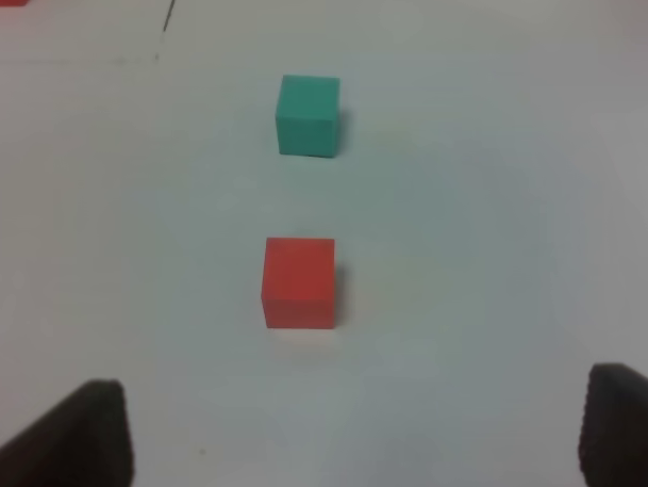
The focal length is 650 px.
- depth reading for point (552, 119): 481 mm
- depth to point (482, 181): 448 mm
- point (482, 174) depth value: 451 mm
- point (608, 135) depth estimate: 470 mm
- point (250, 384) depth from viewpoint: 365 mm
